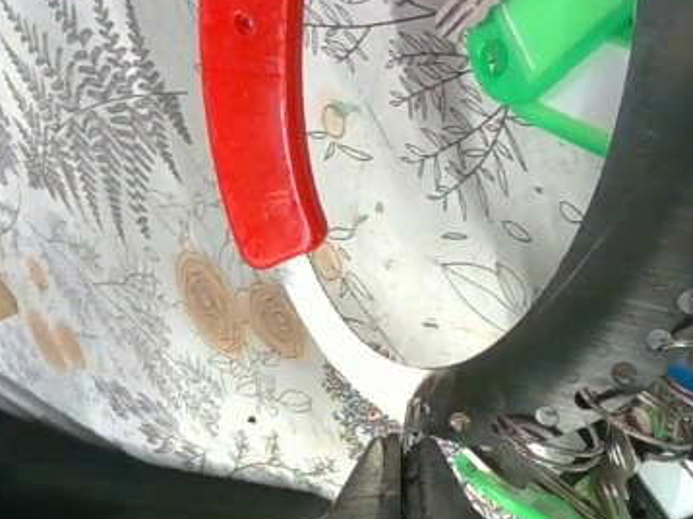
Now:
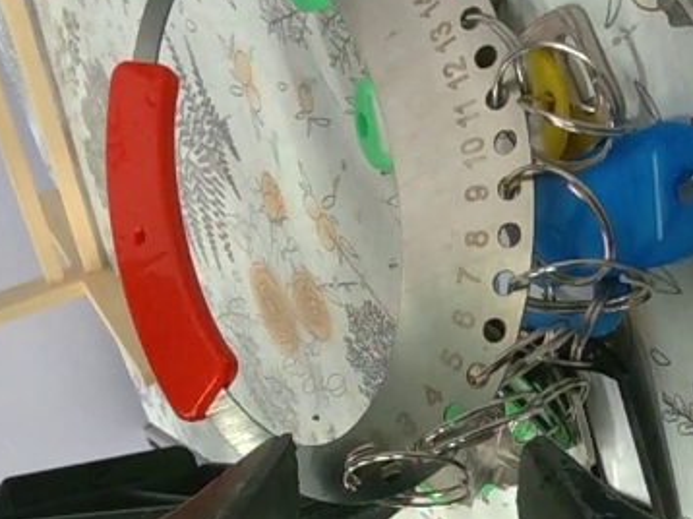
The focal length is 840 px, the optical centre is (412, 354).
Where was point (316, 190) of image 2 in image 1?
hidden
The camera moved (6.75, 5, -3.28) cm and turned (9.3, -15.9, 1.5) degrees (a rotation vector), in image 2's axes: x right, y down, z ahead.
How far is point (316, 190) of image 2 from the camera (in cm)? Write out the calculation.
In image 1: hidden, so can't triangulate
Depth ≈ 25.8 cm
